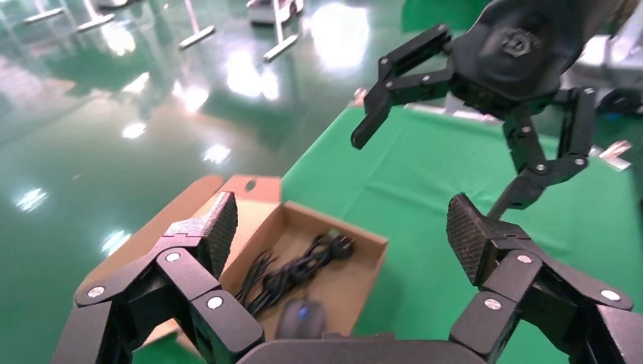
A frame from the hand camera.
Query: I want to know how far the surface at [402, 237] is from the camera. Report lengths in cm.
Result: 56.9 cm.
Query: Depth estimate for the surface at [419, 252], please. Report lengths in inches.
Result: 21.4 in.
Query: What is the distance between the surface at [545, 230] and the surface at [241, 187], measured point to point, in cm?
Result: 53.6 cm.
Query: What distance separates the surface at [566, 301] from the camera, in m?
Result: 0.094 m.
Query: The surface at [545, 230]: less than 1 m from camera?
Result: Yes.
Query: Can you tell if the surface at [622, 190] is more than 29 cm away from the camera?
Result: Yes.
